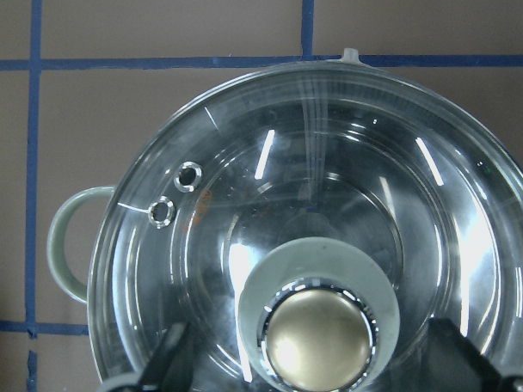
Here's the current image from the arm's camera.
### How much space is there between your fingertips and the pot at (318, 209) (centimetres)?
13.4 centimetres

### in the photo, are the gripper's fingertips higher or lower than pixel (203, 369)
higher

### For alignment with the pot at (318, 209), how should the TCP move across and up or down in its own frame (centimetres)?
right by 1.8 centimetres / up by 2.7 centimetres

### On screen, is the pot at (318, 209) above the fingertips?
yes

